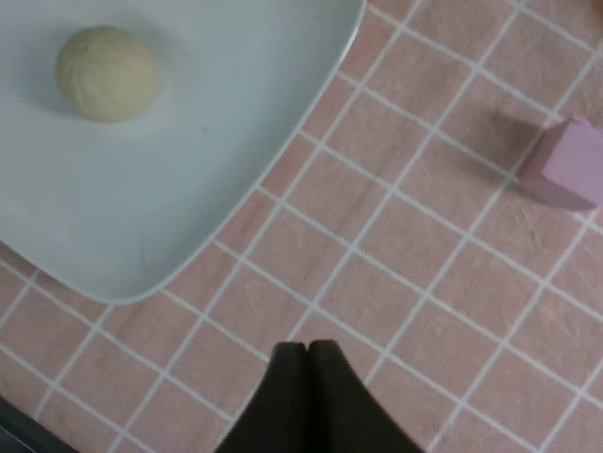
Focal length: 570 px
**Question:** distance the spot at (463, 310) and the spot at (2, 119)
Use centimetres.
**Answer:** 28.3 centimetres

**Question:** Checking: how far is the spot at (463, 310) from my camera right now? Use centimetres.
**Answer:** 31.3 centimetres

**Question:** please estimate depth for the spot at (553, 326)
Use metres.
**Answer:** 0.311 metres

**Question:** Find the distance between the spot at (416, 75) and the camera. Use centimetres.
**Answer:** 32.0 centimetres

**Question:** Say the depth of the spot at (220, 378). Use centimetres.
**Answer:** 31.7 centimetres

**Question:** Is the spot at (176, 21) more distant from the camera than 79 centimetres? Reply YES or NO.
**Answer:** NO

